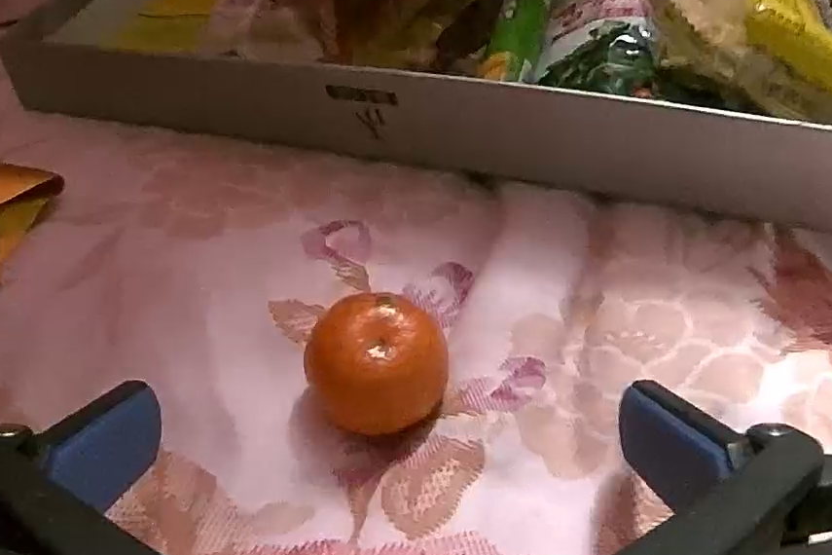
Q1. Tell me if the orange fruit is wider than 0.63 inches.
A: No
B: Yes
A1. B

